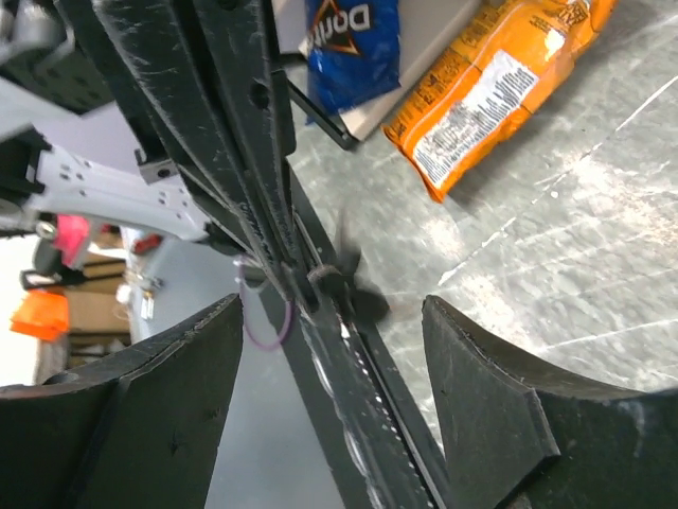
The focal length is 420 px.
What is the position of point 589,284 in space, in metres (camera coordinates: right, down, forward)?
(0.220, 0.029, 0.375)

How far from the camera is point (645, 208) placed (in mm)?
358

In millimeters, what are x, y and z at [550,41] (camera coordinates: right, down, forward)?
(194, -200, 392)

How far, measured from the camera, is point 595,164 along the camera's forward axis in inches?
15.36

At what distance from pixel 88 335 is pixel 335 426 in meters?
2.087

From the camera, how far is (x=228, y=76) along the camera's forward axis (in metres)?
0.148

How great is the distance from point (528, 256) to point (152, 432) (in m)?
0.403

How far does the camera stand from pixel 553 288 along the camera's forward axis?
0.396 meters

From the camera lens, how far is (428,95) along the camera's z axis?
496mm

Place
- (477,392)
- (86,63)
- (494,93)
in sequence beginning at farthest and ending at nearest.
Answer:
(494,93) > (86,63) > (477,392)

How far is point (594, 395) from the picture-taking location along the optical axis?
0.064 m

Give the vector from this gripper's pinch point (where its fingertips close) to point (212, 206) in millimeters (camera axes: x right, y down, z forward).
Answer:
(-59, -41, 51)

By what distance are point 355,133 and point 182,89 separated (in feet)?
1.500

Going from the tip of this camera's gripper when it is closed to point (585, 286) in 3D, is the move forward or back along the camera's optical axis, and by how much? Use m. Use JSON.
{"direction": "forward", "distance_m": 0.229}

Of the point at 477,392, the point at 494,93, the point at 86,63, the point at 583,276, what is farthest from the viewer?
the point at 494,93

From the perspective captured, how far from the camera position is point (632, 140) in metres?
0.373

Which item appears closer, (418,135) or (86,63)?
(86,63)

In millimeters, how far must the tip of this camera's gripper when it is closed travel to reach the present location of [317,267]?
467

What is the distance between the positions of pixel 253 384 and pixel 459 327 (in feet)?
2.020

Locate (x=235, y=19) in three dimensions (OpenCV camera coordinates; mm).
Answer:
(-38, -79, 140)

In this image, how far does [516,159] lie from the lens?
44.4 cm

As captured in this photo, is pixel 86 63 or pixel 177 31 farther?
pixel 86 63

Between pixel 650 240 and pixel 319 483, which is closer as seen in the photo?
pixel 650 240

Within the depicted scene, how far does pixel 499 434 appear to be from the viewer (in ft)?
0.239

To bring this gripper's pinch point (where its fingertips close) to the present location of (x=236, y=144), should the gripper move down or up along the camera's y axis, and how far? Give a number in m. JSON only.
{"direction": "up", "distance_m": 0.060}

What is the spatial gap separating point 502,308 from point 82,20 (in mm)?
403

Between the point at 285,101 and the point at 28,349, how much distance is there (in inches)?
105.56
